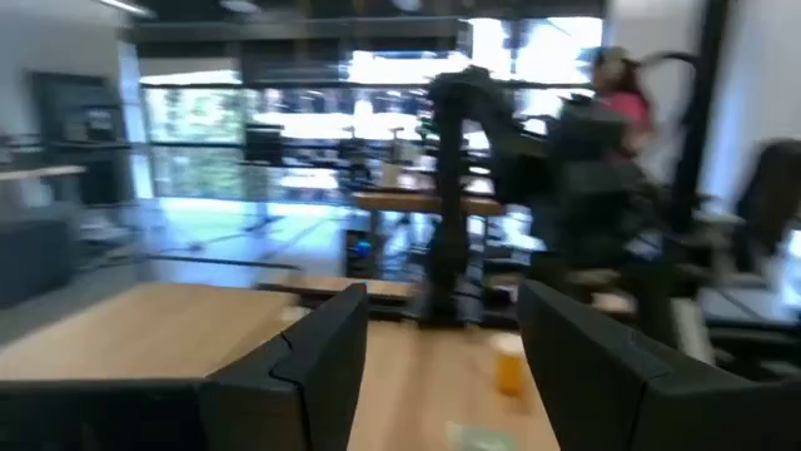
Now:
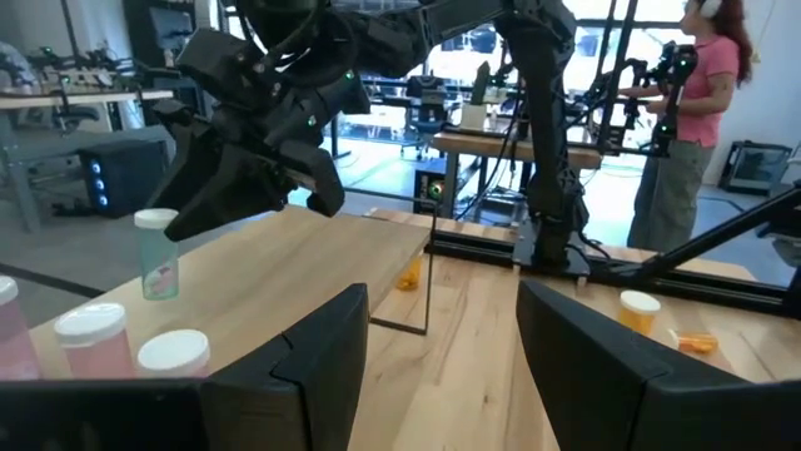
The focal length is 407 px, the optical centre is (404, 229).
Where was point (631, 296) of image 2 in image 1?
[506, 341]
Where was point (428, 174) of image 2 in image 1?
[355, 233]
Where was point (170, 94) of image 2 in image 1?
[82, 169]
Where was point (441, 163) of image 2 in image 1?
[368, 221]
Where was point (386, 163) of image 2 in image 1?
[315, 224]
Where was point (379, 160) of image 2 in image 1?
[310, 222]
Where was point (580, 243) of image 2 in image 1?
[477, 291]
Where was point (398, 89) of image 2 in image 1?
[329, 152]
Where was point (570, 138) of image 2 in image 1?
[479, 189]
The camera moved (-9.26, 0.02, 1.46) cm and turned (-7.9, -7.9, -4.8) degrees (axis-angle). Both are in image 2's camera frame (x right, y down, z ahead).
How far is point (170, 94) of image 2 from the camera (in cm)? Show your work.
In image 1: (82, 169)
Lens distortion: small
Without the rotation = (82, 169) rotated by (7.9, 7.9, 4.8) degrees = (164, 95)
Shift in x = 164 - 170 = -6 px, too small to triangulate
Depth ≈ 325.4 cm
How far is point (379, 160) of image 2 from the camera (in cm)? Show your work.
In image 1: (310, 222)
Lens distortion: small
Without the rotation = (310, 222) rotated by (7.9, 7.9, 4.8) degrees = (370, 161)
Shift in x = 370 - 379 = -9 px, too small to triangulate
Depth ≈ 428.7 cm
